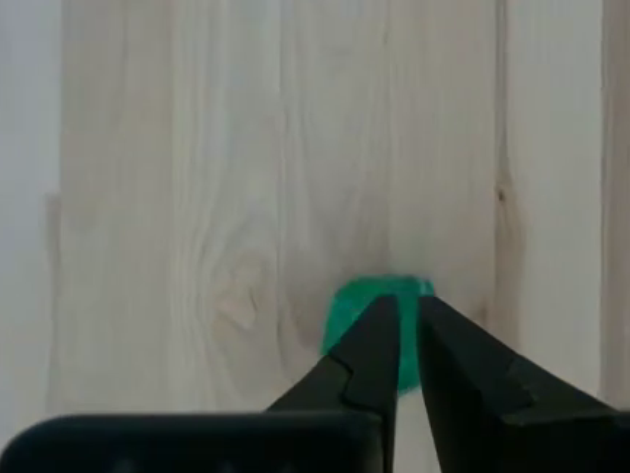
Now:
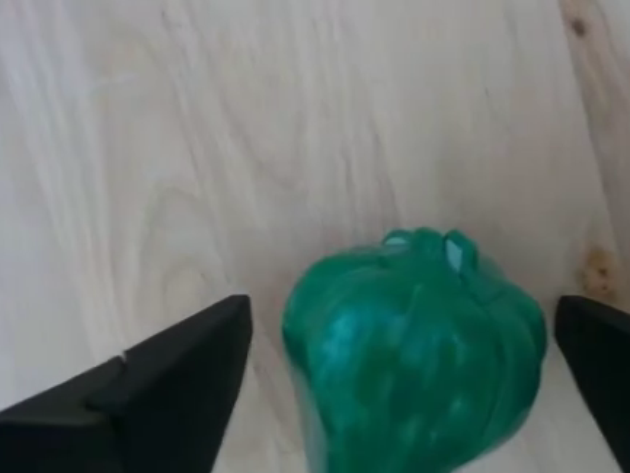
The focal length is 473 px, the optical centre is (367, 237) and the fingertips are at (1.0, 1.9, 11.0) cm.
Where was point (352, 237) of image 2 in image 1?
[360, 267]
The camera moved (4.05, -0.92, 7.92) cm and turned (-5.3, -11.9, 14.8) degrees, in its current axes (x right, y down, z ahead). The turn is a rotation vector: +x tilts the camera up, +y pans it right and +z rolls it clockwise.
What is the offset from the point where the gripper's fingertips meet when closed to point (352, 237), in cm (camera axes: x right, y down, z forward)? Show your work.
Same point in image 1: (360, 267)
Lens distortion: small
With the camera's turn undone = (360, 267) rotated by (5.3, 11.9, -14.8) degrees = (461, 212)
Parallax in x = 461 - 352 = 109 px
Pixels from centre = 461 - 367 = 94 px
Depth = (focal length · move right - pixels from centre · move ahead) / parallax = (473 · 4.05 - 94 · 7.92) / 109 = (1915.65 - 744.48) / 109 = 1171.17 / 109 = 10.7 cm
Right of the camera = (x - centre x) · depth / focal length = (352 - 367) · 10.7 / 473 = -0.3 cm
Down from the camera = (y - centre y) · depth / focal length = (237 - 237) · 10.7 / 473 = 0.0 cm
From the fingertips = (right, down, depth) - fingertips = (-0.3, 0.0, 10.7) - (1.0, 1.9, 11.0) = (-1.3, -1.9, -0.3) cm
Is that point where the fingertips would close? no
